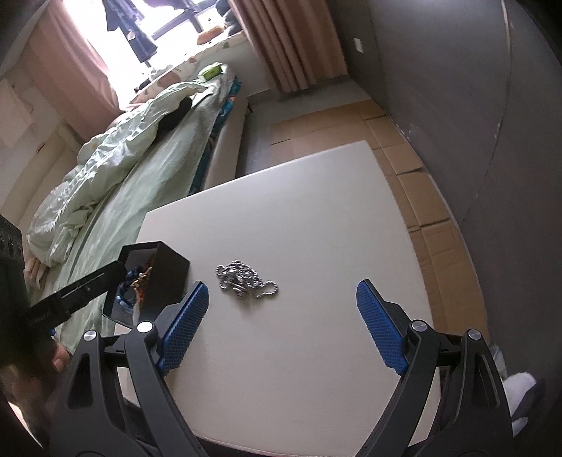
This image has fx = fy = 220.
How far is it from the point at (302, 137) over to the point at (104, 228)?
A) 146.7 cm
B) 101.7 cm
B) 101.7 cm
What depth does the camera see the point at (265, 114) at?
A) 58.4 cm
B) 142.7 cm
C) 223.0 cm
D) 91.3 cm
B) 142.7 cm
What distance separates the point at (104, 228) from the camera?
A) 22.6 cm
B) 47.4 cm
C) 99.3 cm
B) 47.4 cm
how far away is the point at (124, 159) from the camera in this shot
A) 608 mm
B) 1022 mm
A) 608 mm
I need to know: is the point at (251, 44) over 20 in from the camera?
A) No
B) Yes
B) Yes
